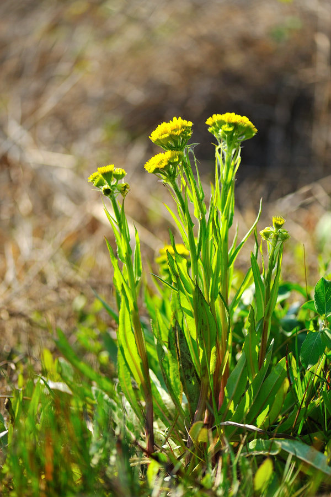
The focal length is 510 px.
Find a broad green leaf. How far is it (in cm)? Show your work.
Position in the image: (187, 370)
Opposite edges: (176, 322), (192, 418)
Size in pixels = √((192 - 176)² + (418 - 322)²) = 97 px
Actual size ≈ 7.9 cm
Distance from the camera = focal length × actual size / size in pixels = 510 × 7.9 / 97 = 41.5 cm
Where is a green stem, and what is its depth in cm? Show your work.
Position in the image: (137, 335)
Opposite edges: (113, 196), (153, 452)
Size in pixels = √((153 - 113)² + (452 - 196)²) = 259 px
Actual size ≈ 21.4 cm
Distance from the camera = focal length × actual size / size in pixels = 510 × 21.4 / 259 = 42.1 cm
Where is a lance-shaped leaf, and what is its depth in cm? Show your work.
Position in the image: (129, 343)
Opposite edges: (122, 287), (143, 394)
Size in pixels = √((143 - 122)² + (394 - 287)²) = 109 px
Actual size ≈ 9.1 cm
Distance from the camera = focal length × actual size / size in pixels = 510 × 9.1 / 109 = 42.6 cm
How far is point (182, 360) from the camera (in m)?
0.414
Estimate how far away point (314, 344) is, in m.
0.397
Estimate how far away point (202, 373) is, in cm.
41.1
